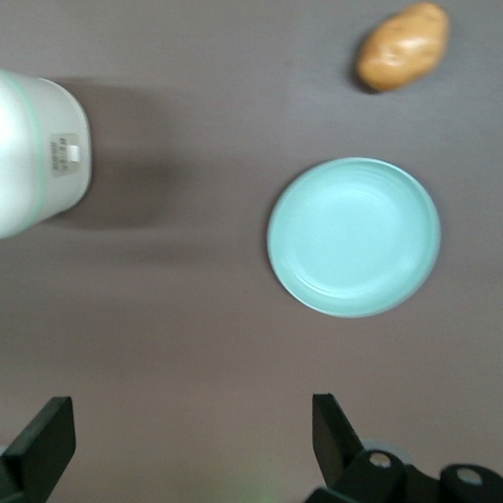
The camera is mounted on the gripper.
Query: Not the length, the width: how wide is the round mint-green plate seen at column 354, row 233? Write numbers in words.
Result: Twenty centimetres.
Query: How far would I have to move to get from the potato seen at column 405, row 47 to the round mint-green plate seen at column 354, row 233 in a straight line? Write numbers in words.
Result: Twenty-one centimetres.
